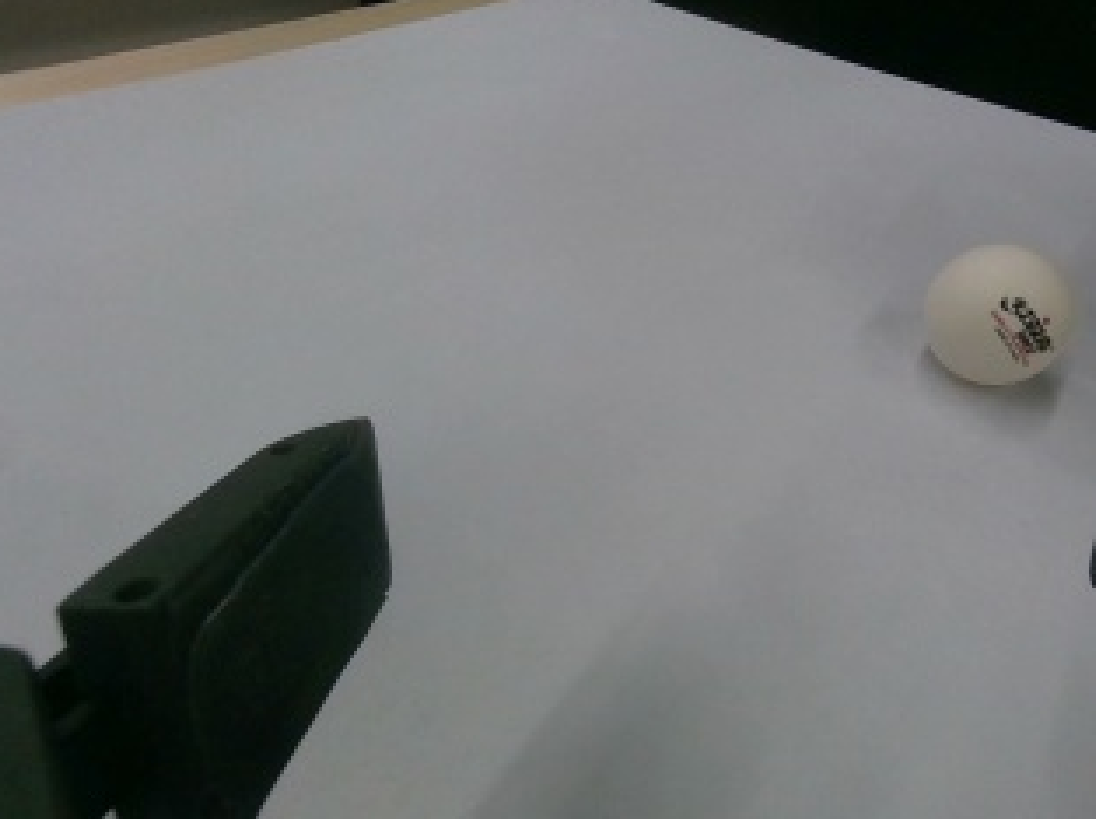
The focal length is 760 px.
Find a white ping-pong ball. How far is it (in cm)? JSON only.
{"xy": [999, 302], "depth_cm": 20.0}
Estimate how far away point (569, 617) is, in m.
0.156
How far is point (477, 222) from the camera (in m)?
0.271
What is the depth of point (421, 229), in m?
0.264
